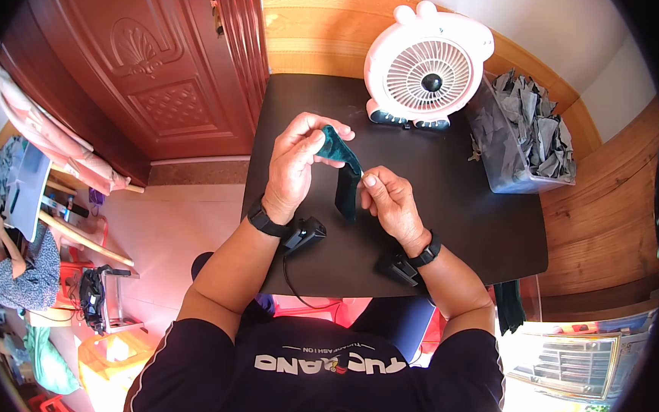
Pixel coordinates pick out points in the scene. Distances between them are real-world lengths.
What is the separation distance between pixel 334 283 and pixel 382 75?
0.38 metres

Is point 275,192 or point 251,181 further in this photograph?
point 251,181

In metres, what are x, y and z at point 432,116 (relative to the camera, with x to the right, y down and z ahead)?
(0.235, -0.199, 0.459)

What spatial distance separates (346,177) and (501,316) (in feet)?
2.30

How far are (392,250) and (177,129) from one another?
1079 mm

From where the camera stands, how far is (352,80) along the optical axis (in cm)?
52.0

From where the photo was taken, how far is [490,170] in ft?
1.55

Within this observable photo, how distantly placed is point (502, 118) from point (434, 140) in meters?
0.18

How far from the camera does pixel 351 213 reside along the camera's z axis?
36.0 cm

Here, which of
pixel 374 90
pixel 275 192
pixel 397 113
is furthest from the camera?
pixel 397 113

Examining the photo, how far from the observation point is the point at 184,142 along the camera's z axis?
1.02 metres

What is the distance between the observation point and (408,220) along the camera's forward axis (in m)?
0.31

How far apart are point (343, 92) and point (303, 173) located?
0.33m

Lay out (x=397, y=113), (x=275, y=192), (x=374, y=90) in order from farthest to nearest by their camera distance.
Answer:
(x=397, y=113)
(x=374, y=90)
(x=275, y=192)

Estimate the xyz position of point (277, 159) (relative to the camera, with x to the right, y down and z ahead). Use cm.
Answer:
(-5.8, -5.2, 25.3)

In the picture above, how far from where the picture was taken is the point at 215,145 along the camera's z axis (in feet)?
3.57

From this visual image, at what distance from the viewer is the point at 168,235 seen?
3.307 feet

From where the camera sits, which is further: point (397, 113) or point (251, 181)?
point (397, 113)

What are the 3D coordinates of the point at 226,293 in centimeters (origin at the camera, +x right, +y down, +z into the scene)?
(-14.0, 12.2, 28.1)

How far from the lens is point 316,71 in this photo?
503 mm

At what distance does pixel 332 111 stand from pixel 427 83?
0.21m

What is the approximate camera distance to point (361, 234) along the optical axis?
1.364 feet

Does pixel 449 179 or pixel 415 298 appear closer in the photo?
pixel 415 298
